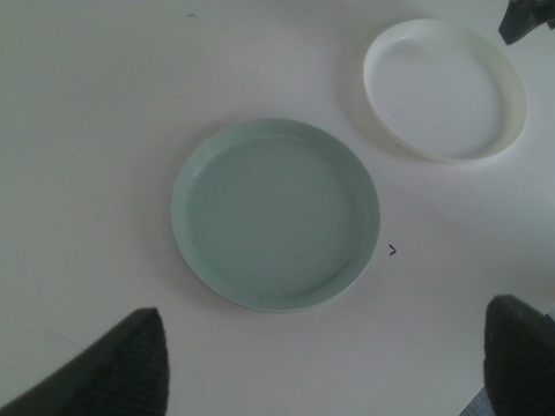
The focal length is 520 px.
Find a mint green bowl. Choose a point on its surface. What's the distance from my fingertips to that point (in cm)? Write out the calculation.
Where the fingertips would meet: pixel (329, 344), depth ≈ 11.9 cm
Mint green bowl: pixel (274, 203), depth ≈ 49.9 cm
Ahead = object depth - fingertip depth = 49.9 - 11.9 = 38.0 cm
Right of the fingertips ≈ -3.9 cm
Down from the fingertips ≈ -3.5 cm
Total distance = √(ahead² + right² + down²) = √(38.0² + (-3.9)² + (-3.5)²) = 38.4 cm
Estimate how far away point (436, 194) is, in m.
0.540
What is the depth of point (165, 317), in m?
0.436
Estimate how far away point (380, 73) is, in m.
0.609
